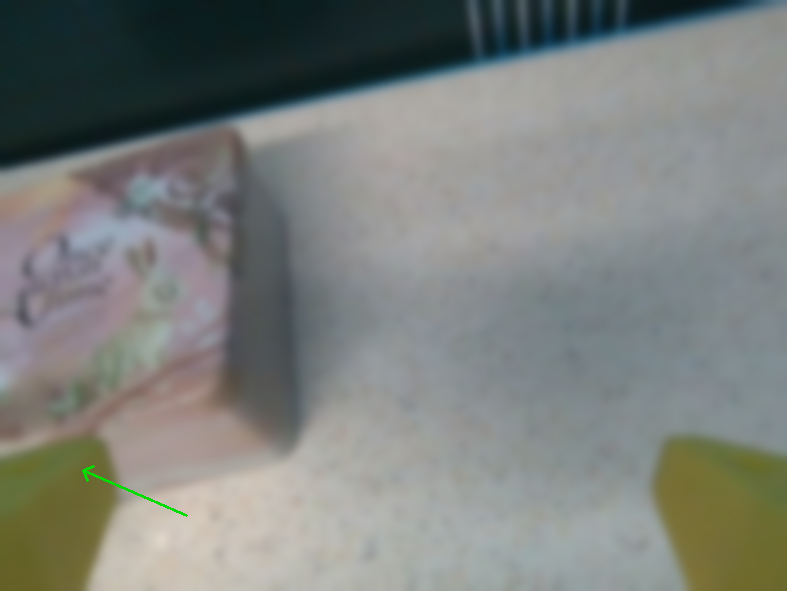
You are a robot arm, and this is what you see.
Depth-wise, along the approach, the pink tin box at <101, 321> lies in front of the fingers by 0.141 m.
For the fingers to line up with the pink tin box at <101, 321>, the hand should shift 0.126 m left.
